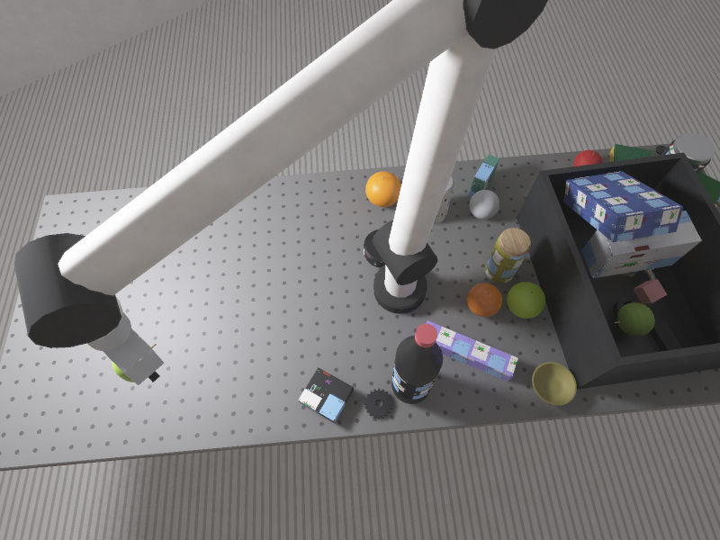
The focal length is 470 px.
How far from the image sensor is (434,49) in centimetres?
43.6

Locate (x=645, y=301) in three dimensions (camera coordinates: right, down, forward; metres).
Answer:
(0.544, 0.059, 0.894)

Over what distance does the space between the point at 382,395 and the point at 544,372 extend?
32.2 cm

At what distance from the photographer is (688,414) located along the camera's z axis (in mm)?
1715

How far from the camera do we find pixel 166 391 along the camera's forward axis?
0.93m

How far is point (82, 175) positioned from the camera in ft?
7.49

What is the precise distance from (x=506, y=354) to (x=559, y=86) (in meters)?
2.08

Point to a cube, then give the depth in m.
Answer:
[650, 292], 0.880 m

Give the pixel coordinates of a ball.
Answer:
(484,204)

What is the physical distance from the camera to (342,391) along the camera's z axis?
89.0 cm

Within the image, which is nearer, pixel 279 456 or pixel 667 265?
pixel 667 265

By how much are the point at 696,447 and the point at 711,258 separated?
112.8 cm

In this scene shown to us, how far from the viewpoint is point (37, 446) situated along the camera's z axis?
2.904 ft

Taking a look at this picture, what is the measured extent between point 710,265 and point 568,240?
29.9cm

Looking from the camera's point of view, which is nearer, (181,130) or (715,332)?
(715,332)

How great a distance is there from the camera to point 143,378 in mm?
642

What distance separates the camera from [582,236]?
1.06 m

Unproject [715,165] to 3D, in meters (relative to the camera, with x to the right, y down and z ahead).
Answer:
(1.683, -0.496, 2.220)

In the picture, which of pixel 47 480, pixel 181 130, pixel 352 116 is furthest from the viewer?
pixel 181 130

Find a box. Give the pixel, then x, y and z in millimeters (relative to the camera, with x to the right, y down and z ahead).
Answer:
(326, 395), at (-64, 237, 888)
